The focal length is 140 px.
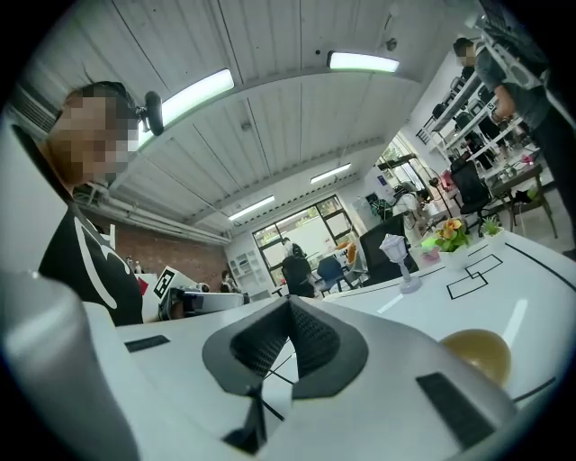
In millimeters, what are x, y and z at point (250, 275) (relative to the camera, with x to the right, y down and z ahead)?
(-1162, 1411, 4025)

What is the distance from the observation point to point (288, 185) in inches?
137.65

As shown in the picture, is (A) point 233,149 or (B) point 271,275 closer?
(A) point 233,149

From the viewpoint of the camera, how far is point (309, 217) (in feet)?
14.351

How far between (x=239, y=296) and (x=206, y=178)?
8.485ft

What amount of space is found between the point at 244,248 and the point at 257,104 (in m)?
3.769

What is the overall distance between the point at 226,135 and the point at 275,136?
2.625ft

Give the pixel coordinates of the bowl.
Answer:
(477, 353)

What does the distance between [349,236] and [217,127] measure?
433.0 centimetres

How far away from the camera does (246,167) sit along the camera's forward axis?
7.720 feet

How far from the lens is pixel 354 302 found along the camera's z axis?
46.4 centimetres

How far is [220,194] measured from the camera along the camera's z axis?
107.12 inches

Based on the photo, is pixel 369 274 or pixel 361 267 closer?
pixel 369 274

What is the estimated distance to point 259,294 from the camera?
387.0 centimetres

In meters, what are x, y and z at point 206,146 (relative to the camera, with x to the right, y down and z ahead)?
(-1.150, -1.190, 1.571)

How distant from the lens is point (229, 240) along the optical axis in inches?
165.67

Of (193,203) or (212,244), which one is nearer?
(193,203)

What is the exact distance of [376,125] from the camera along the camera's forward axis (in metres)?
2.405
